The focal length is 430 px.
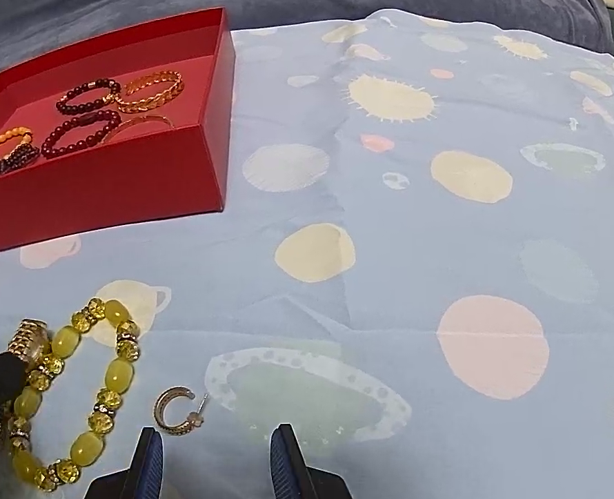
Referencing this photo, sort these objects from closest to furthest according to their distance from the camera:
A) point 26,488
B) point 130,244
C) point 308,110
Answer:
point 26,488 → point 130,244 → point 308,110

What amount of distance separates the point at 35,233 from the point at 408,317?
0.19 metres

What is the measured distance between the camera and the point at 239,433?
13.2cm

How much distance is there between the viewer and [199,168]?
19.0 centimetres

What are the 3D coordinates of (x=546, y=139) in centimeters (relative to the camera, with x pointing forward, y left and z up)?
(25.5, -16.6, 8.1)

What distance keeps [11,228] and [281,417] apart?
18.0 cm

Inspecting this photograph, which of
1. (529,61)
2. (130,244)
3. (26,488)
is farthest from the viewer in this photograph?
(529,61)

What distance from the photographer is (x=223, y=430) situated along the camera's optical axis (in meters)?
0.13

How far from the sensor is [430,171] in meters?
0.23

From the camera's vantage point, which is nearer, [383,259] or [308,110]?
[383,259]

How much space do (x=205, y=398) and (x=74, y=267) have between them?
105mm

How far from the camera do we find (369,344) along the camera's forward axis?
6.09 inches

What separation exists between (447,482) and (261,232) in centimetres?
13.1

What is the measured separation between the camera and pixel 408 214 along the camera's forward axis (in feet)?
0.67

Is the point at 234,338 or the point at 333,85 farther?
the point at 333,85

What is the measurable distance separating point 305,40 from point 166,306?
0.32m

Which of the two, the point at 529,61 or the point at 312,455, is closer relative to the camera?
the point at 312,455

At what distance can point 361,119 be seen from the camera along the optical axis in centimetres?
26.4

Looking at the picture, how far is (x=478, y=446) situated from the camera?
0.13 metres

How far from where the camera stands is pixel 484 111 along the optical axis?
27.8cm

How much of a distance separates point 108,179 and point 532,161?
0.24 metres

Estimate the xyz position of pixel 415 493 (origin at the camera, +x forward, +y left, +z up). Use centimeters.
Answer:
(11.6, -3.8, -7.3)

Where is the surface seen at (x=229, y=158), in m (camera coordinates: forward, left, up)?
(0.243, 0.043, 0.054)
